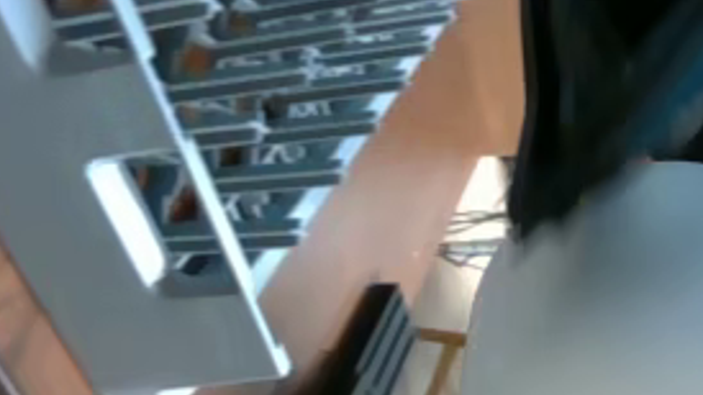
how far away is the spot at (x=168, y=185) from the camera in this shot
1) 1235 millimeters
2) 172 millimeters
3) 641 millimeters
4) 332 millimeters
4
What's the range from the camera to the spot at (x=103, y=144)?
1) 579 millimeters
2) 306 millimeters
2
How much distance separates the camera from the spot at (x=699, y=316)?
1) 84 millimeters
2) 50 millimeters
1
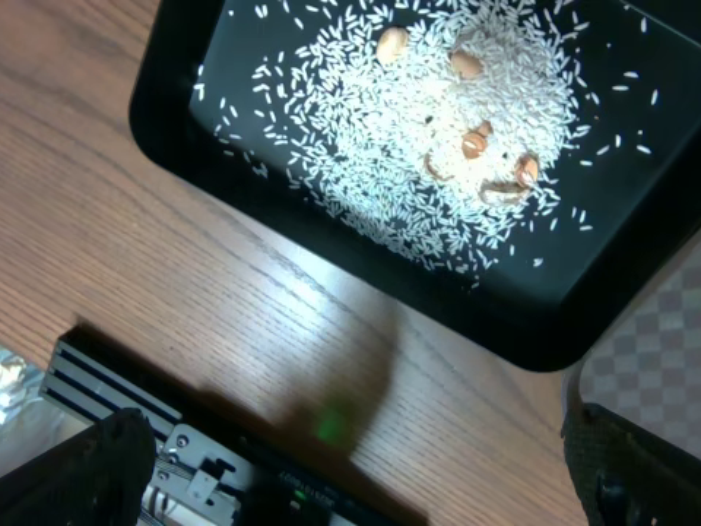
how far away is the spot at (x=390, y=84) from the camera in this shot
1) 252 millimeters
2) 358 millimeters
1
What's the range from the camera to the spot at (x=361, y=98)?
1) 258 millimeters
2) 170 millimeters
1
How much distance separates the camera from the spot at (x=617, y=135)?
1) 241 millimeters
2) 27 millimeters
3) 116 millimeters
4) 56 millimeters
1
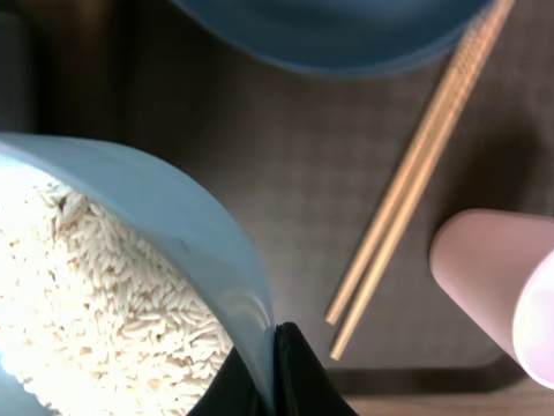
how far away is the spot at (x=113, y=110) from the camera in this shot
1) 109 millimeters
2) 192 millimeters
3) 36 millimeters
4) 62 millimeters
2
What's the range from the camera to the spot at (x=272, y=378)?
1) 68 millimeters
2) 16 millimeters
3) 33 millimeters
4) 139 millimeters
1
How much distance separates the camera from the spot at (x=327, y=28)?
1) 347 millimeters
2) 194 millimeters
2
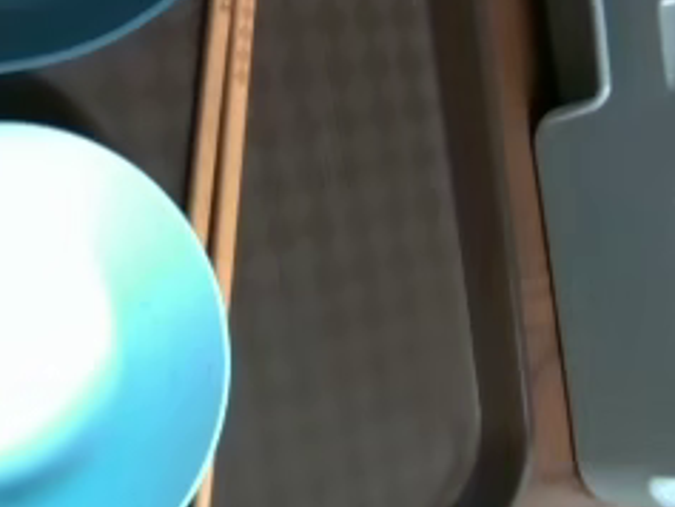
how far away is the spot at (x=625, y=394) from the camera in this shot
1) 395 millimeters
2) 278 millimeters
1
What's the range from the camera to the spot at (x=642, y=140)?
1) 372 millimeters
2) 188 millimeters
3) 1452 millimeters
4) 735 millimeters
1
How much distance separates the camera from the spot at (x=596, y=502)?
1) 742 millimeters
2) 1292 millimeters
3) 426 millimeters
3
